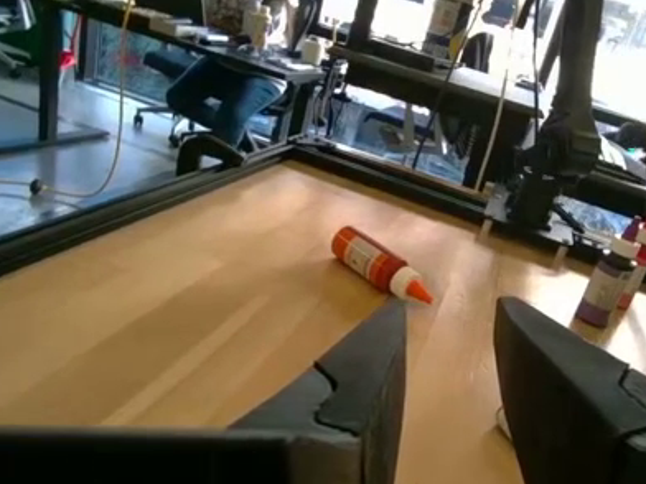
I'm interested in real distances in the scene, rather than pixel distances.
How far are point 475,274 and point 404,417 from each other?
27.5 centimetres

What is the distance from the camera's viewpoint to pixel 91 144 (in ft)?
9.41

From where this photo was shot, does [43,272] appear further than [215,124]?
No

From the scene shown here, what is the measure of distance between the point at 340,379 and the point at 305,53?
8.004 ft

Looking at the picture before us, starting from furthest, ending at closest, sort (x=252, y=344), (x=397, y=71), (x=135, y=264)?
(x=397, y=71) > (x=135, y=264) > (x=252, y=344)

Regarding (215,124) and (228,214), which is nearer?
(228,214)

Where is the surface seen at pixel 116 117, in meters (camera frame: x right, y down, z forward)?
(-1.198, -0.733, 3.276)

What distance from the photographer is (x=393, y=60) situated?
1.05 metres

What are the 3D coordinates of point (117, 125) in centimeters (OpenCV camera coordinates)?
(-113.5, -65.4, 312.9)

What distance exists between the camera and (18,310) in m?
0.35

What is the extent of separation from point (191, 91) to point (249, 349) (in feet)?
7.44

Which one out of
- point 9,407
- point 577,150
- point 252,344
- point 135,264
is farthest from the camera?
point 577,150

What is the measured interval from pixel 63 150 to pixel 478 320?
2660 millimetres

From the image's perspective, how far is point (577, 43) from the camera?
25.28 inches

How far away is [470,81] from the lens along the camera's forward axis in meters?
1.01

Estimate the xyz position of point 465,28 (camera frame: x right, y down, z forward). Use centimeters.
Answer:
(35.2, -52.6, 126.5)

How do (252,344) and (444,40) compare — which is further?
(444,40)

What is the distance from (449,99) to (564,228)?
1.220 feet

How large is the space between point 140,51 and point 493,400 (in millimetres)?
3424

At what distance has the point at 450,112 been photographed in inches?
38.56

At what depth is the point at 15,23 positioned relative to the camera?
3.40m

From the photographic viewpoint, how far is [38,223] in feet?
1.41

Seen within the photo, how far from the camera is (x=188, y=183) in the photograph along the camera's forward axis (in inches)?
23.14
